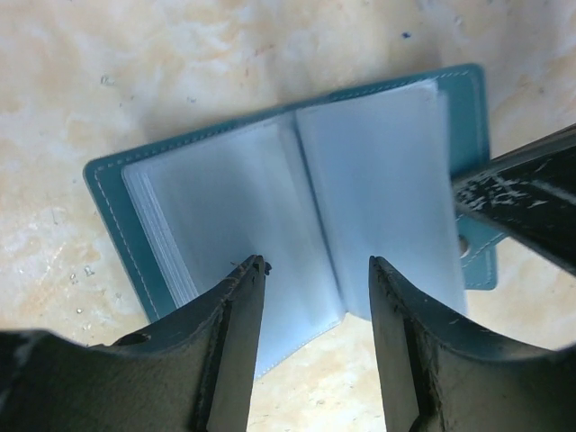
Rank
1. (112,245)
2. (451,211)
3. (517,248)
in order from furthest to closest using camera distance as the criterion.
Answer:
(517,248), (112,245), (451,211)

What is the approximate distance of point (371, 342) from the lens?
0.663ft

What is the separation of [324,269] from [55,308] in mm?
118

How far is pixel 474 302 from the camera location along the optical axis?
20.6cm

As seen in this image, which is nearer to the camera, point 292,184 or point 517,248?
point 292,184

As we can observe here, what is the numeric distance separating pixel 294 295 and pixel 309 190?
0.050m

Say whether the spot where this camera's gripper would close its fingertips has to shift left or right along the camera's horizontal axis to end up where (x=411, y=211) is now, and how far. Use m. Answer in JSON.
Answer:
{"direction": "right", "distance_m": 0.037}

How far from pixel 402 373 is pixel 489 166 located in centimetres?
9.3

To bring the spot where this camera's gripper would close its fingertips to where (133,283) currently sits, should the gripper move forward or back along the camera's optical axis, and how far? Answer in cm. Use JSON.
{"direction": "forward", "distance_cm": 2.5}

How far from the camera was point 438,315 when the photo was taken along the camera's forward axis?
0.087m

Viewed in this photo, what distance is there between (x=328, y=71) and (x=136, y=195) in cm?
9.4

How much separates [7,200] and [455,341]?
0.549ft

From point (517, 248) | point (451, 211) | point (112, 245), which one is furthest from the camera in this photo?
point (517, 248)

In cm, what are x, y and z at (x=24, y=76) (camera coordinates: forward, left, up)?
(14.7, 9.5, 5.1)

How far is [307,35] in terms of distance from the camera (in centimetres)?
15.8

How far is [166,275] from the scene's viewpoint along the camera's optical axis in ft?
0.556

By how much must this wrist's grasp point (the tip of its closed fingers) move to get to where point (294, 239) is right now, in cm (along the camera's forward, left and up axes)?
(2.9, 0.8, 0.8)

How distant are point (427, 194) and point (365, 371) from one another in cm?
11.3

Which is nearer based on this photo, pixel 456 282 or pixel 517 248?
pixel 456 282

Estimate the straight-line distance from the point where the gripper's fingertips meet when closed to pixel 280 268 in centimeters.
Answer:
3.2

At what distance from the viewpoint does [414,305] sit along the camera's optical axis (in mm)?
93

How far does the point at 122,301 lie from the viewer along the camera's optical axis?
175 millimetres

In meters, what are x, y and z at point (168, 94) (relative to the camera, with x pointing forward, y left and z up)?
(0.156, 0.047, 0.048)

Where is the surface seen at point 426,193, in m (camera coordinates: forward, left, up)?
(0.142, -0.052, 0.008)

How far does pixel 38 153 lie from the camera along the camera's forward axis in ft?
0.508

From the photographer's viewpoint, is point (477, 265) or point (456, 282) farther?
point (477, 265)

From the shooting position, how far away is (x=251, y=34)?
0.507ft
